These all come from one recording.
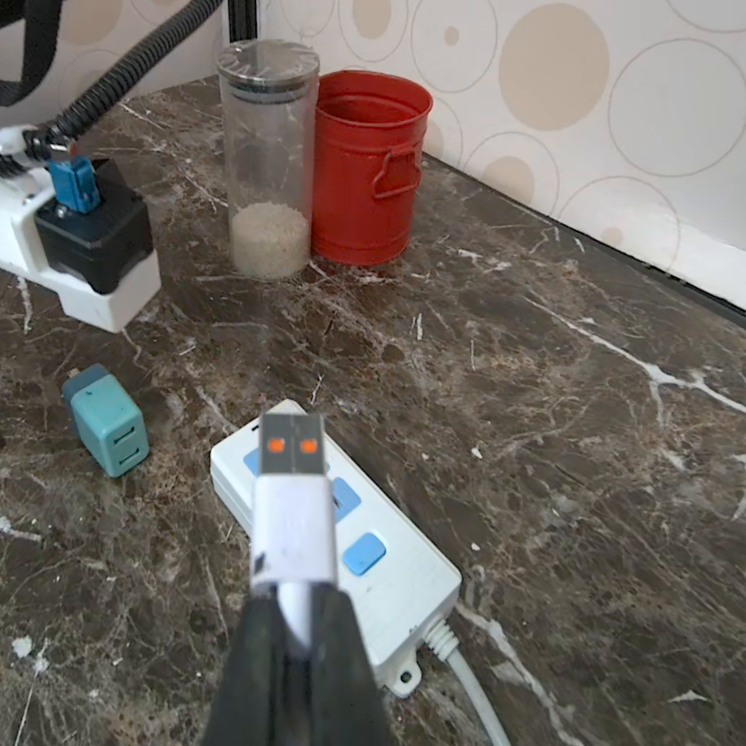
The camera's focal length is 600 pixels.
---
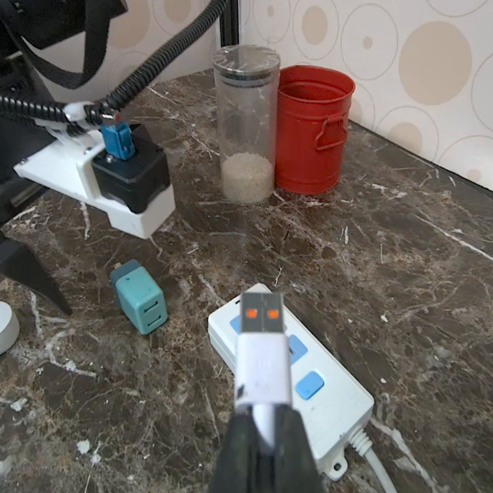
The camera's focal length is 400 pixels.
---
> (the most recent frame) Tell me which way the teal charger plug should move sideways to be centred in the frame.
right
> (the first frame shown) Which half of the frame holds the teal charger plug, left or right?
left
